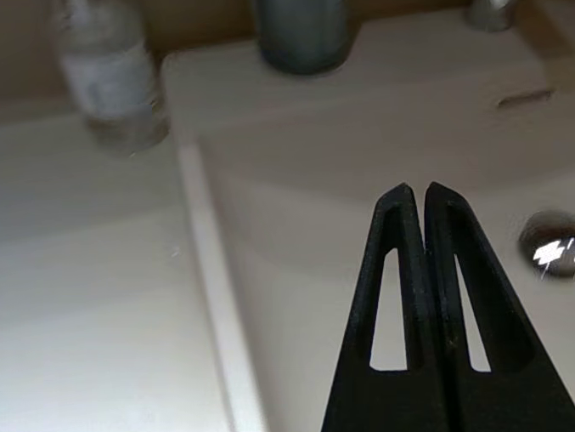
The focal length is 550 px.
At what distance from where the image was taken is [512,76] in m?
0.474

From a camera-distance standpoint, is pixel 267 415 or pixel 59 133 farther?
pixel 59 133

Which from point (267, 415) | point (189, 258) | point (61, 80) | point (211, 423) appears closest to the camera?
point (267, 415)

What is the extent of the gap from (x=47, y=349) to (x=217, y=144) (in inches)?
7.42

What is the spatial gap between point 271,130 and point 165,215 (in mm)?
109

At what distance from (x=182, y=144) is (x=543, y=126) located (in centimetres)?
33.7

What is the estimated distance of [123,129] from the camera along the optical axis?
490 millimetres

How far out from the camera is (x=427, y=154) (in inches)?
19.63

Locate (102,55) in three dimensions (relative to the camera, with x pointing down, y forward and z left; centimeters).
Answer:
(-12.1, 44.2, 13.7)

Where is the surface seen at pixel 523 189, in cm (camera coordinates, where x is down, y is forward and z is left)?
(-2.7, 52.0, -23.4)

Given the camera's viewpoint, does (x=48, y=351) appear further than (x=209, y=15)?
No

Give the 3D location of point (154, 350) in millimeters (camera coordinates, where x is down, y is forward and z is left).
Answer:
(90, 380, 87)

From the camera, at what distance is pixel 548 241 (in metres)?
0.471

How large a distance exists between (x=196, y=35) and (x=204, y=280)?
0.260 metres

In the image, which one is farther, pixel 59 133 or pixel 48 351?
pixel 59 133

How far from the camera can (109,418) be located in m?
0.352

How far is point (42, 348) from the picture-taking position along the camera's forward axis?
38.8cm

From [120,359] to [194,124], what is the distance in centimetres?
18.3

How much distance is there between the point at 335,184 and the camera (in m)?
0.493

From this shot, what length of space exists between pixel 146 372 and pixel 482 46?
389mm

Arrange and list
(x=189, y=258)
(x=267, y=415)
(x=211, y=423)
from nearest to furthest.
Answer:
(x=267, y=415)
(x=211, y=423)
(x=189, y=258)

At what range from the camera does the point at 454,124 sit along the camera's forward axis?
0.489 metres

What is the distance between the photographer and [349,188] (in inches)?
19.59
